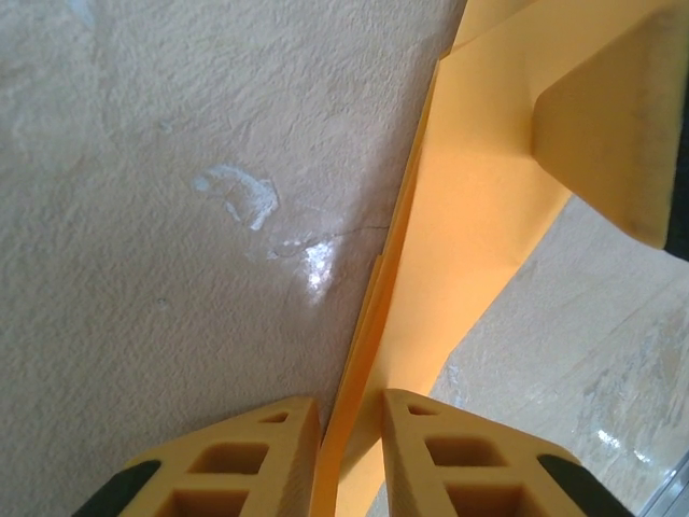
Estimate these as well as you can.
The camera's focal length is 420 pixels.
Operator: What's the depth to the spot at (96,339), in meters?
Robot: About 0.066 meters.
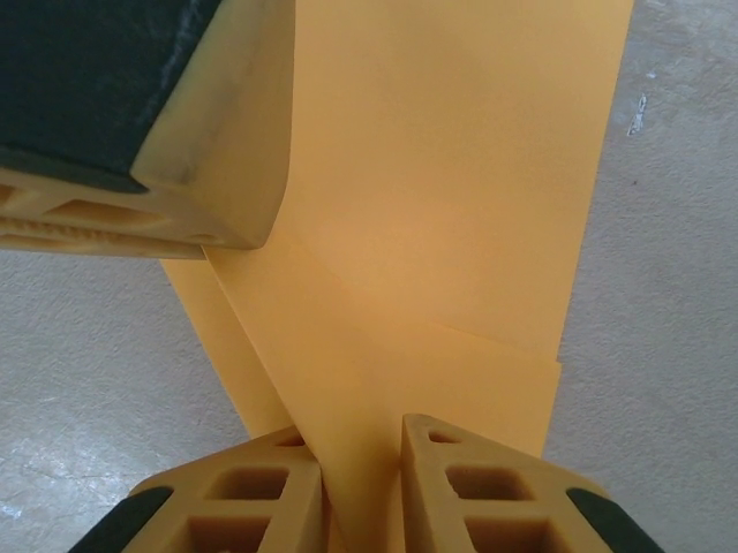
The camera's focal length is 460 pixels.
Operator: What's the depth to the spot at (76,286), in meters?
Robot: About 0.105 meters.
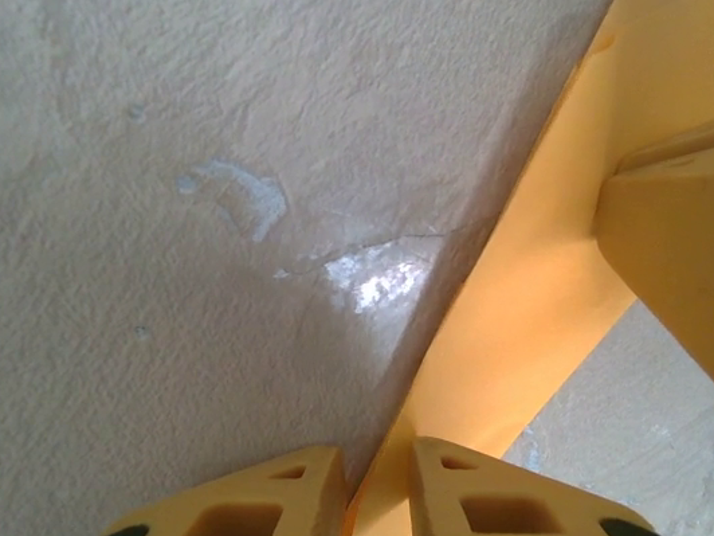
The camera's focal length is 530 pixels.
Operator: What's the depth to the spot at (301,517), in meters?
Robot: About 0.066 meters.
